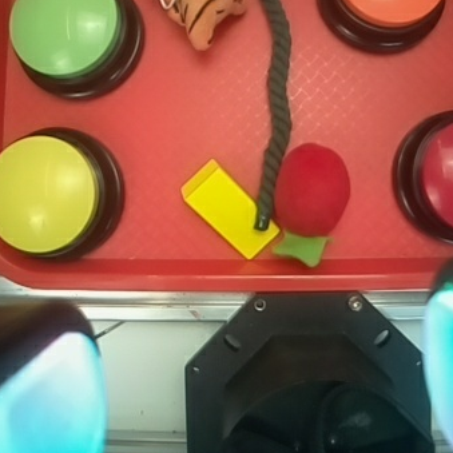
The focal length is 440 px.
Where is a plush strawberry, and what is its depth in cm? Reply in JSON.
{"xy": [312, 185], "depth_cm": 25.2}
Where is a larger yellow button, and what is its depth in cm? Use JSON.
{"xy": [42, 193], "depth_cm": 25.3}
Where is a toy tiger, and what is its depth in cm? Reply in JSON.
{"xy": [205, 3], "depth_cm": 26.4}
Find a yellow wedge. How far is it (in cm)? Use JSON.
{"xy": [227, 207], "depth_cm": 28.2}
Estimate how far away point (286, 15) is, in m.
0.30
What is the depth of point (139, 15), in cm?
29.4
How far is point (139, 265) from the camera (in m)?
0.28
